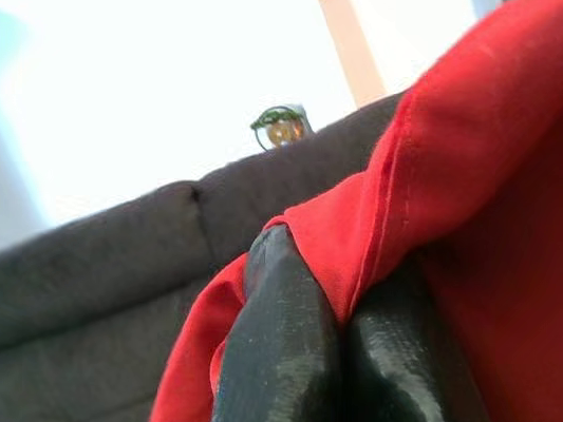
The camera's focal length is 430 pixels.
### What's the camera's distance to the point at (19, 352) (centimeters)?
93.5 cm

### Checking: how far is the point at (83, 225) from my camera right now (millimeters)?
923 mm

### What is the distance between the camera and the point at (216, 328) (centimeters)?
11.2 cm

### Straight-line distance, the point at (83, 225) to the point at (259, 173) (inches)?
15.4 in

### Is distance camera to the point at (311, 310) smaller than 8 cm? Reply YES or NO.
YES

